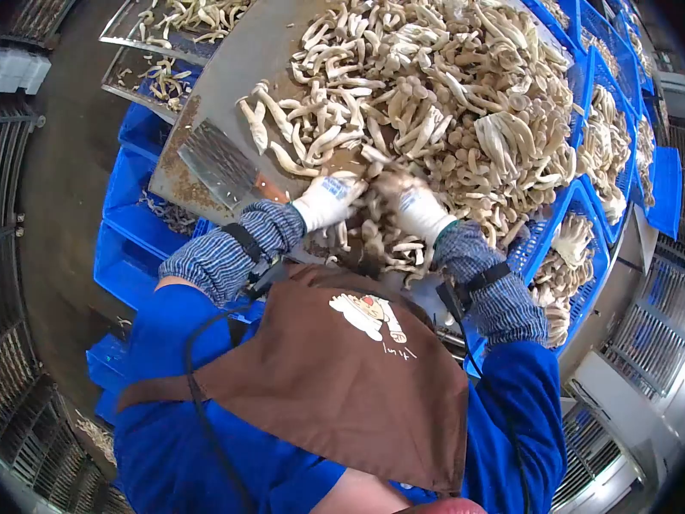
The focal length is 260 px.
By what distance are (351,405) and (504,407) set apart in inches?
7.99

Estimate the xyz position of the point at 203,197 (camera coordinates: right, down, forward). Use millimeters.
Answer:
(-294, -127, 491)

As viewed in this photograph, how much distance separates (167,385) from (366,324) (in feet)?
0.754

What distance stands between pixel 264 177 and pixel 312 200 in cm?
12.6

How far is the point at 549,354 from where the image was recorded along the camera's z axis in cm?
25.3

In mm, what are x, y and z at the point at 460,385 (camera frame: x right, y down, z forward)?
(124, 133, 229)

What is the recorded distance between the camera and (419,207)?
0.443m

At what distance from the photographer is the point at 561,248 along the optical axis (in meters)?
0.526

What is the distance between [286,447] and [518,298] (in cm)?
35.2

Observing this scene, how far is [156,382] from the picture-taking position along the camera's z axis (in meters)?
0.160

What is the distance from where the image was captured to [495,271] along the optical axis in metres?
0.352

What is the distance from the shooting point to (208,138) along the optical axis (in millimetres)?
452

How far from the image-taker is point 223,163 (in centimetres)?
46.8

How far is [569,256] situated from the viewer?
0.505 meters

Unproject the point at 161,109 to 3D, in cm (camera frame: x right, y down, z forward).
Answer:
(-58.5, -48.3, 60.1)

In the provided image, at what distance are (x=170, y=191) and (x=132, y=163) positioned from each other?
32.02 inches

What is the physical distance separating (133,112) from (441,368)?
4.348ft

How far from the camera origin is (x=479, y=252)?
37.3 cm
